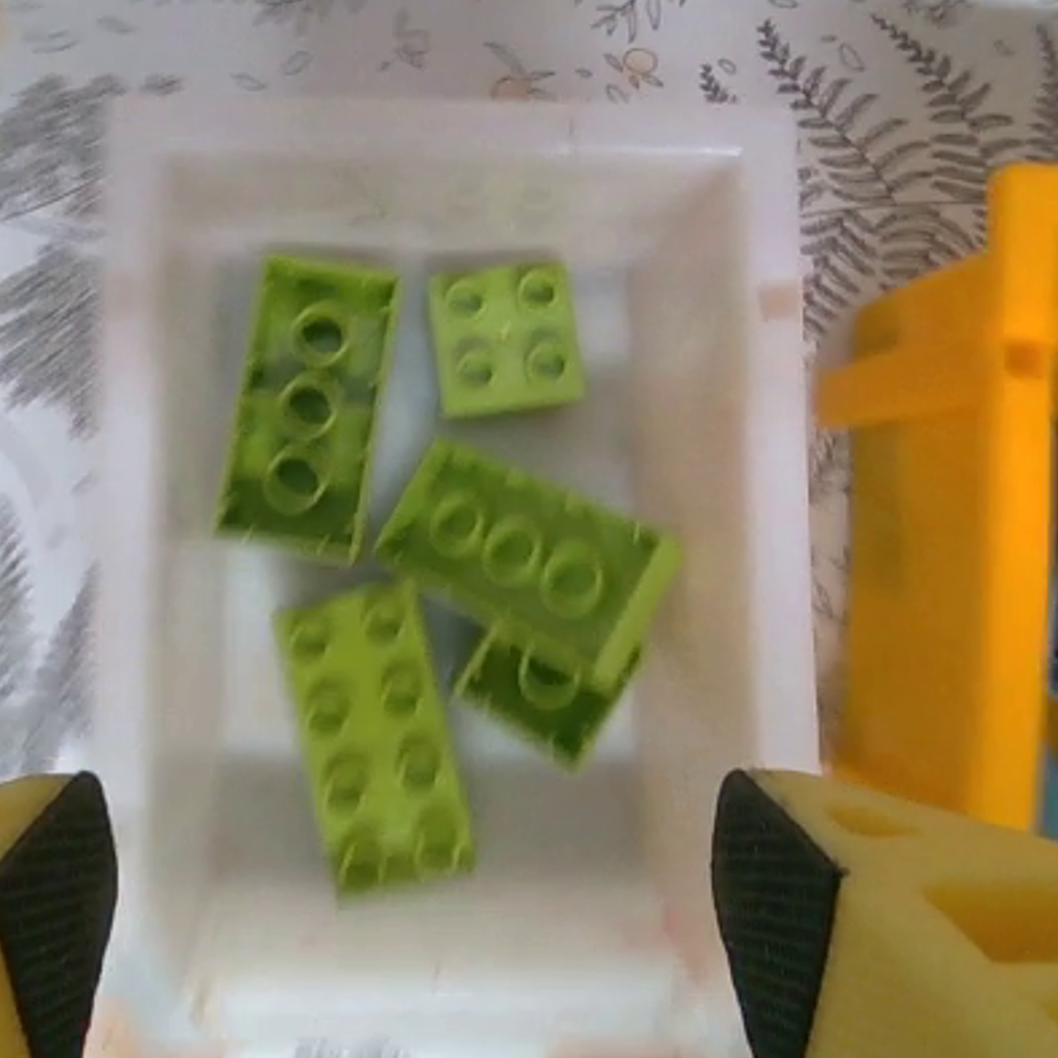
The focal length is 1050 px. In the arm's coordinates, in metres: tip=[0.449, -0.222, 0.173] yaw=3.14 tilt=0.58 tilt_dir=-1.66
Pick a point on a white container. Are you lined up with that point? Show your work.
White container: at (146, 465)
Where the gripper would land: (373, 675)
Error right in the picture ≈ -0.039 m
Error up in the picture ≈ 0.040 m
Picture right, in the arm's axes = (cos(yaw), sin(yaw)) = (cos(3.14), sin(3.14)) = (-1.000, 0.002)
Picture up, in the arm's axes = (-sin(yaw), cos(yaw)) = (-0.002, -1.000)
Move = error right * picture right + error up * picture up = -0.039 * (-1.000, 0.002) + 0.040 * (-0.002, -1.000) = (0.039, -0.040) m
Target = tip + move = (0.449, -0.222) + (0.039, -0.040) = (0.488, -0.262) m
Length of the move = sqrt(0.039^2 + (-0.040)^2) = 0.056 m
Lined up (within 0.02 m)? 0.056 >= 0.02, so no
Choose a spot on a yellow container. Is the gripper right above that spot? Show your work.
Yellow container: at (933, 573)
Where the gripper would land: (373, 675)
Error right in the picture ≈ 0.112 m
Error up in the picture ≈ 0.019 m
Picture right, in the arm's axes = (cos(yaw), sin(yaw)) = (cos(3.14), sin(3.14)) = (-1.000, 0.002)
Picture up, in the arm's axes = (-sin(yaw), cos(yaw)) = (-0.002, -1.000)
Move = error right * picture right + error up * picture up = 0.112 * (-1.000, 0.002) + 0.019 * (-0.002, -1.000) = (-0.112, -0.019) m
Target = tip + move = (0.449, -0.222) + (-0.112, -0.019) = (0.337, -0.241) m
Length of the move = sqrt((-0.112)^2 + (-0.019)^2) = 0.114 m
Lined up (within 0.02 m)? 0.114 >= 0.02, so no
